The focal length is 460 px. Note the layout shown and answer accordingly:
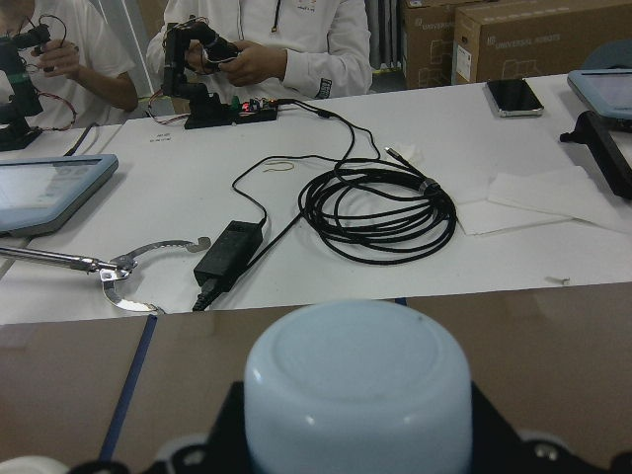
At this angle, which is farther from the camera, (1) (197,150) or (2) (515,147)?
(1) (197,150)

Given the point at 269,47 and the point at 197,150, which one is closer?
the point at 197,150

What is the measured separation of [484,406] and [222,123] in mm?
919

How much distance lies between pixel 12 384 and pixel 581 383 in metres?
0.471

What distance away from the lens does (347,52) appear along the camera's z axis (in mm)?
1243

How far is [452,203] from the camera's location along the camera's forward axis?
2.130ft

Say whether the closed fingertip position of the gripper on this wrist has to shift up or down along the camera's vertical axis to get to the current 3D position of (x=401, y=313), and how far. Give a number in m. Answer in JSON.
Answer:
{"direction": "up", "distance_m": 0.036}

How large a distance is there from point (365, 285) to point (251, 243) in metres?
0.164

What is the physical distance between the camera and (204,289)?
551 millimetres

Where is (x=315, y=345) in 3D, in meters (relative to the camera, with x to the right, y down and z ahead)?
(-0.001, 0.028, 0.118)

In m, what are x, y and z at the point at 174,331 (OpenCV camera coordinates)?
(-0.135, 0.088, 0.430)

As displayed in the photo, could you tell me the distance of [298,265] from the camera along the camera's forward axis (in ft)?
1.959

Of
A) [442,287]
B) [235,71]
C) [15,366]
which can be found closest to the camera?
[15,366]

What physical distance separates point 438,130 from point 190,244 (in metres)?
0.494

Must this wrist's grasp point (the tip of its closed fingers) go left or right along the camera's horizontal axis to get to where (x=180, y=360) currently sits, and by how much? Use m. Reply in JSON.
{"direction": "left", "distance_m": 0.133}

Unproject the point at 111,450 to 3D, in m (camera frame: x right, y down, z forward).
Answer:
(-0.156, 0.161, 0.344)

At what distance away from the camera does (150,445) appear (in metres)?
0.344

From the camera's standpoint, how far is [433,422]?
10.0 cm

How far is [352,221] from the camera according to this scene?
0.650 m

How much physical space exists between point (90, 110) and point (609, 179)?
4.369 ft

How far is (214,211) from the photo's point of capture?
0.718 meters

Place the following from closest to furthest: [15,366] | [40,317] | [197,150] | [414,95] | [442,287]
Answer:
1. [15,366]
2. [442,287]
3. [40,317]
4. [197,150]
5. [414,95]

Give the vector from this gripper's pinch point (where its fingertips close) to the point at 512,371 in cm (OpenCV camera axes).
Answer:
(14.0, 4.8, 19.8)

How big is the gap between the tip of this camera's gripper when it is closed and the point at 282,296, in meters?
0.398

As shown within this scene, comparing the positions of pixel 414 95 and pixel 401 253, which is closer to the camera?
pixel 401 253

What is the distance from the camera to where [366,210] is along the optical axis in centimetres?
66.9

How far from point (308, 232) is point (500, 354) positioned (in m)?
0.335
